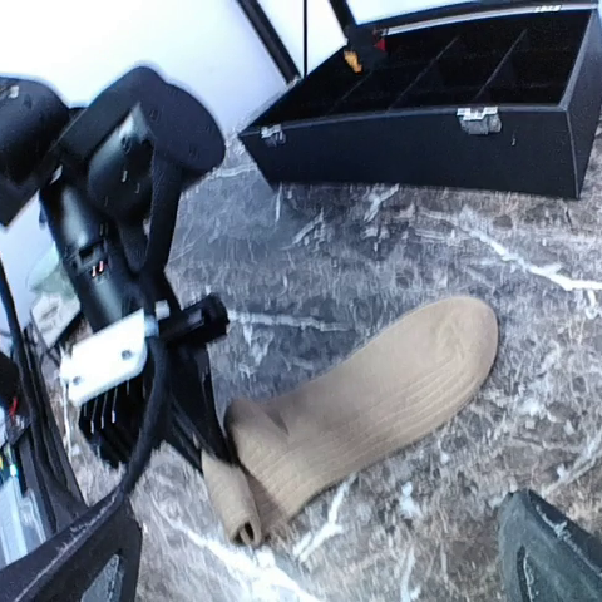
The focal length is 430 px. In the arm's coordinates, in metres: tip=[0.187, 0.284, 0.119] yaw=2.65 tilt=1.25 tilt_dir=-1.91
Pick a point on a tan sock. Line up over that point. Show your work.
Tan sock: at (302, 439)
Spot straight below the gripper: (428, 569)
Offset right in the picture ≈ -0.067 m
Offset up in the picture ≈ 0.087 m
Picture right, in the arm's axes = (cos(yaw), sin(yaw)) = (cos(2.65), sin(2.65)) = (-0.882, 0.472)
Picture up, in the arm's axes = (-sin(yaw), cos(yaw)) = (-0.472, -0.882)
Move = offset right × picture right + offset up × picture up = -0.067 × (-0.882, 0.472) + 0.087 × (-0.472, -0.882) = (0.018, -0.108) m
Goal = tip + move = (0.187, 0.284) + (0.018, -0.108) = (0.205, 0.176) m
Distance to move = √(0.018² + (-0.108)²) = 0.109 m
Already lined up (within 0.02 m)? 0.109 ≥ 0.02, so no
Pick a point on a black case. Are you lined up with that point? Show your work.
Black case: at (528, 57)
Spot straight below the gripper: (428, 569)
Offset right in the picture ≈ 0.197 m
Offset up in the picture ≈ 0.378 m
Picture right, in the arm's axes = (cos(yaw), sin(yaw)) = (cos(2.65), sin(2.65)) = (-0.882, 0.472)
Picture up, in the arm's axes = (-sin(yaw), cos(yaw)) = (-0.472, -0.882)
Move = offset right × picture right + offset up × picture up = 0.197 × (-0.882, 0.472) + 0.378 × (-0.472, -0.882) = (-0.352, -0.240) m
Goal = tip + move = (0.187, 0.284) + (-0.352, -0.240) = (-0.165, 0.044) m
Distance to move = √((-0.352)² + (-0.240)²) = 0.426 m
Lined up (within 0.02 m)? 0.426 ≥ 0.02, so no
